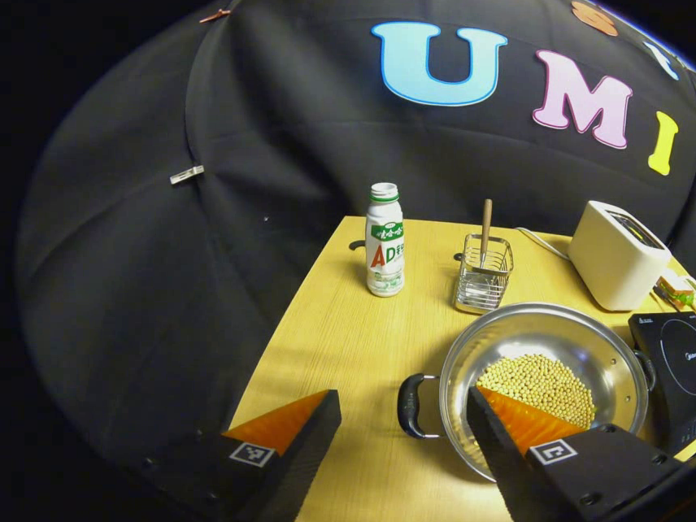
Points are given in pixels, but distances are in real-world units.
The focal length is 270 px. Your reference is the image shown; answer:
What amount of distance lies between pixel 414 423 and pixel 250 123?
75.0 centimetres

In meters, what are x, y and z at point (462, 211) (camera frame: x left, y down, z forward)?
(-0.301, -0.155, 0.639)

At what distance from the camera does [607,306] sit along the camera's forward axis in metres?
0.294

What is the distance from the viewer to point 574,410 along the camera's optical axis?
0.177 m

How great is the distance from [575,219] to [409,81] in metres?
0.642

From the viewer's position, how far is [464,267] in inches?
13.64

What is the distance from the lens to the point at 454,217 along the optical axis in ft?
2.151

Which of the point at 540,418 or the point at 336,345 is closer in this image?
the point at 540,418

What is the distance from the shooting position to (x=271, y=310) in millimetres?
827

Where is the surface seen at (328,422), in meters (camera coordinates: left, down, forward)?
(0.015, 0.094, 0.112)

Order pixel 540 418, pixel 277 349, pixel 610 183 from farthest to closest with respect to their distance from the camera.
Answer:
1. pixel 610 183
2. pixel 277 349
3. pixel 540 418

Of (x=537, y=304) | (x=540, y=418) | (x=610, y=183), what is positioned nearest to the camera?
(x=540, y=418)

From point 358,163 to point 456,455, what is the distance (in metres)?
0.684

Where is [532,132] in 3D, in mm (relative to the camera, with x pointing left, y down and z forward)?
(-431, -377, 449)

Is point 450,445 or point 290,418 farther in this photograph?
point 450,445

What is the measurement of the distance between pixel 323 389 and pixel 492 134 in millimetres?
681

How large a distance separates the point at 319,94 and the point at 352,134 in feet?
0.484

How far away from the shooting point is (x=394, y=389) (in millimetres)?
276

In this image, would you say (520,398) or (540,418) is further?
(520,398)

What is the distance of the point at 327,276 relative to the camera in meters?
0.480

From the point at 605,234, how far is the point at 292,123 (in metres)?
0.749

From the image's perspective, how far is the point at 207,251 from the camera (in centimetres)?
66.0

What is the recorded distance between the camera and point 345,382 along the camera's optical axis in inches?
11.44
